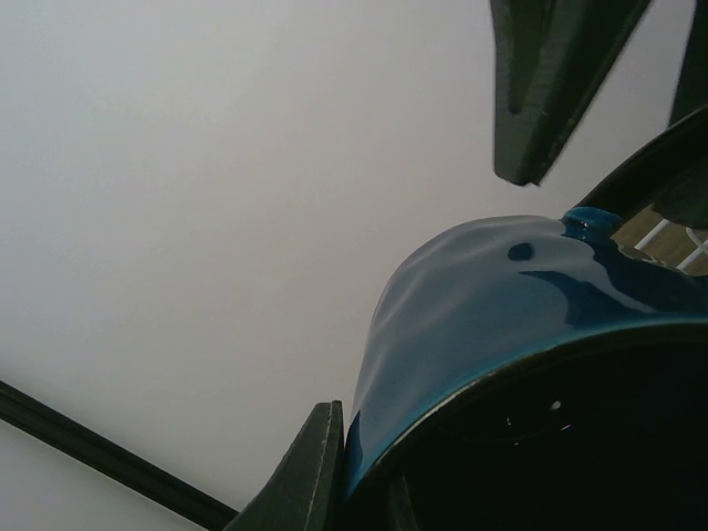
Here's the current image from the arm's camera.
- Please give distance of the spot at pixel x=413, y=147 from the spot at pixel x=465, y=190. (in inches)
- 3.0 inches
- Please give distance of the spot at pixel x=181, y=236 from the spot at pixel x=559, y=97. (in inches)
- 19.6 inches
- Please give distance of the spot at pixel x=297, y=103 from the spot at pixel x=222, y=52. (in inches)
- 3.5 inches
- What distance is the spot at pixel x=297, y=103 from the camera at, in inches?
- 18.0 inches
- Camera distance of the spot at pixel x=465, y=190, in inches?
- 19.1 inches
